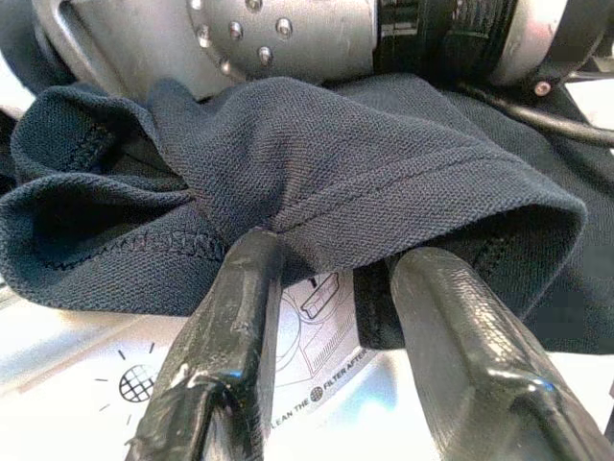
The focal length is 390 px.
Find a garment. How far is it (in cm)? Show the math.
Position in the image: (367, 170)
Endpoints: (11, 192), (576, 197)
Size in pixels = √((576 - 11)² + (197 - 192)²) = 565 px
True size ≈ 12.8 cm
Distance from the camera = focal length × true size / size in pixels = 390 × 12.8 / 565 = 8.8 cm
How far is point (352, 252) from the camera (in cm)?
9.4
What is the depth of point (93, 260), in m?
0.096
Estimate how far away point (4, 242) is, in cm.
8.6
